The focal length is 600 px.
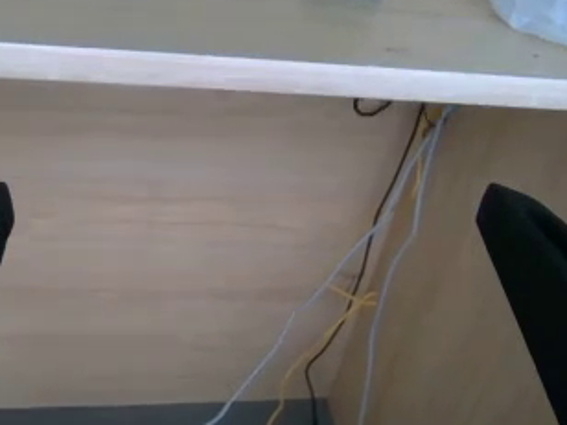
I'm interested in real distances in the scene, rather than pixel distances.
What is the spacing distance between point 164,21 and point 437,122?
601mm

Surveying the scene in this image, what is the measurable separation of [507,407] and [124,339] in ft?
2.02

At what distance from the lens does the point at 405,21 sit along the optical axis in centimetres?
41.1

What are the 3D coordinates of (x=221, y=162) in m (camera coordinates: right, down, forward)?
(-0.091, -0.070, 0.857)

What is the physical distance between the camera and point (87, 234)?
0.88 m

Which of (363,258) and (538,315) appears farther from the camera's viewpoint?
(363,258)

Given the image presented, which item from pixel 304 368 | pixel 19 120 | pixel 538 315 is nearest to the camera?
pixel 538 315

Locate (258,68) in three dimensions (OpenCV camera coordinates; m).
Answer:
(-0.014, -0.074, 0.312)

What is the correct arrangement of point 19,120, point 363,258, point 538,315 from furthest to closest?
point 363,258 > point 19,120 > point 538,315

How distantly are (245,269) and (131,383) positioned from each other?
0.34 meters

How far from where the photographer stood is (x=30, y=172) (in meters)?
0.79

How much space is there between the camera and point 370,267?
3.410ft

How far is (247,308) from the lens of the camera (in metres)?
1.04

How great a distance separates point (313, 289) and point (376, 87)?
74.9cm

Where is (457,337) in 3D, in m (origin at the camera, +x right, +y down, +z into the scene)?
(0.234, 0.173, 0.853)

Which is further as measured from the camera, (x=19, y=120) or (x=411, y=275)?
(x=411, y=275)

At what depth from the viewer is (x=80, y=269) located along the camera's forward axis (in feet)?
3.01

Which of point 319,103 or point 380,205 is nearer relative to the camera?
point 319,103

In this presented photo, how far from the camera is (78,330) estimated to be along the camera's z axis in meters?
0.99

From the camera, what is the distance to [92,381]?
108.6 cm

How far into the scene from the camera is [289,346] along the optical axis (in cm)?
112.6

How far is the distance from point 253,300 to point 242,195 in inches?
8.88

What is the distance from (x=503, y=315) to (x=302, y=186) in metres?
0.33
